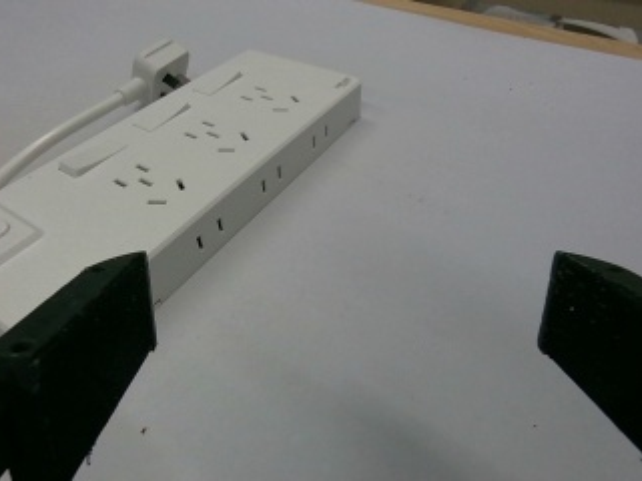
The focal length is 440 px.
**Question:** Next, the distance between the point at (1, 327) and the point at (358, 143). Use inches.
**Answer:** 7.4in.

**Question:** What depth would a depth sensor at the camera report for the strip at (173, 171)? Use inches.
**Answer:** 7.5in.

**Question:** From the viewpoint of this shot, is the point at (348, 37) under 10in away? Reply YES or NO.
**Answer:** NO.

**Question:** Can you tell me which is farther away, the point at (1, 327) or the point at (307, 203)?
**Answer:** The point at (307, 203).

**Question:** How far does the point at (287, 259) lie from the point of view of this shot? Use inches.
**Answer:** 7.4in.

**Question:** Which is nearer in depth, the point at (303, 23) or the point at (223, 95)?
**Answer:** The point at (223, 95).

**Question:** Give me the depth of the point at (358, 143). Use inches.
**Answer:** 9.9in.

